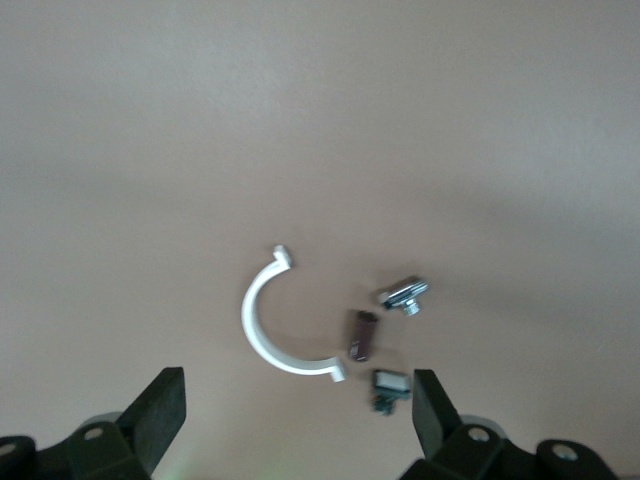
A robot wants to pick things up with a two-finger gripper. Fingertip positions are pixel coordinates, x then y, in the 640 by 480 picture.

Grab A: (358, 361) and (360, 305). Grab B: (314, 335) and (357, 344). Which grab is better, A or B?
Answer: A

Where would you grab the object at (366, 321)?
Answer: [[345, 330], [379, 338]]

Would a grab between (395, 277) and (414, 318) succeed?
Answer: Yes

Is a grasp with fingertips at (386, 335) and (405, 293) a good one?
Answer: No

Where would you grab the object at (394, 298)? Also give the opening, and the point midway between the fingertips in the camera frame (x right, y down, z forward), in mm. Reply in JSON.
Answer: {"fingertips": [[373, 300], [433, 284]], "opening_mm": 79, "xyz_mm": [102, 62, 497]}

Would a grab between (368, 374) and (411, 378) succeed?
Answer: Yes

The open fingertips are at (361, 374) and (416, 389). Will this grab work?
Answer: Yes

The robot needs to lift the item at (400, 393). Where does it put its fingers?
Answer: [[386, 366], [386, 417]]

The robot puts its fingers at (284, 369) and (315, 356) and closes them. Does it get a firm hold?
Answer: No

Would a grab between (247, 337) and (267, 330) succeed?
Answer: Yes

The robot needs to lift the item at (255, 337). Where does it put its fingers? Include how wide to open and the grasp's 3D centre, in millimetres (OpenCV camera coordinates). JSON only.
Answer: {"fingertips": [[237, 336], [273, 321]], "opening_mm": 57, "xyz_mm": [-92, 116, 529]}

